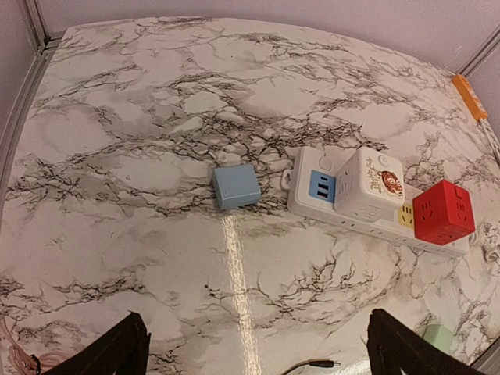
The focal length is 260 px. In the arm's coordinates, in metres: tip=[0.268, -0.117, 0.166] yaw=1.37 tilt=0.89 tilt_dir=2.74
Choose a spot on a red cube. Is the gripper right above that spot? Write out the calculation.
Red cube: pixel (443, 207)
Where the gripper would land: (219, 316)
Gap right in the picture: about 0.241 m
Gap up in the picture: about 0.097 m
Picture right, in the arm's axes = (cos(yaw), sin(yaw)) = (cos(1.37), sin(1.37)) = (0.199, 0.980)
Picture up, in the arm's axes = (-sin(yaw), cos(yaw)) = (-0.980, 0.199)
Move = gap right * picture right + gap up * picture up = 0.241 * (0.199, 0.980) + 0.097 * (-0.980, 0.199) = (-0.047, 0.255) m
Target = tip + move = (0.268, -0.117) + (-0.047, 0.255) = (0.221, 0.138) m
Distance to move = sqrt((-0.047)^2 + 0.255^2) = 0.259 m
Lined up (within 0.02 m)? 0.259 >= 0.02, so no
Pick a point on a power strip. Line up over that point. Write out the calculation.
Power strip: pixel (311, 195)
Where the gripper would land: (219, 316)
Gap right in the picture: about 0.092 m
Gap up in the picture: about 0.123 m
Picture right, in the arm's axes = (cos(yaw), sin(yaw)) = (cos(1.37), sin(1.37)) = (0.199, 0.980)
Picture up, in the arm's axes = (-sin(yaw), cos(yaw)) = (-0.980, 0.199)
Move = gap right * picture right + gap up * picture up = 0.092 * (0.199, 0.980) + 0.123 * (-0.980, 0.199) = (-0.102, 0.115) m
Target = tip + move = (0.268, -0.117) + (-0.102, 0.115) = (0.166, -0.002) m
Distance to move = sqrt((-0.102)^2 + 0.115^2) = 0.154 m
Lined up before the move (within 0.02 m)? 0.154 >= 0.02, so no
